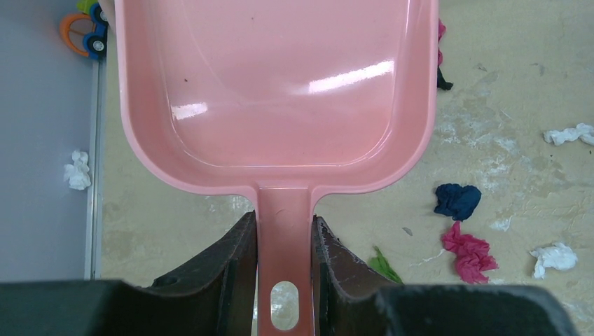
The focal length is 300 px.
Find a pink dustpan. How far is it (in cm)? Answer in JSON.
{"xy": [273, 92], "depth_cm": 15.4}
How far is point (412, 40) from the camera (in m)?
0.147
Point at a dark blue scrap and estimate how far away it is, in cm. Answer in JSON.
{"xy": [457, 200], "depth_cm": 36.2}
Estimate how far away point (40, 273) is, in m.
0.411
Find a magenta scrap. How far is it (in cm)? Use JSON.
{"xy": [470, 253], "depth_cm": 34.8}
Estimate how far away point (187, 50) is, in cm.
14.9
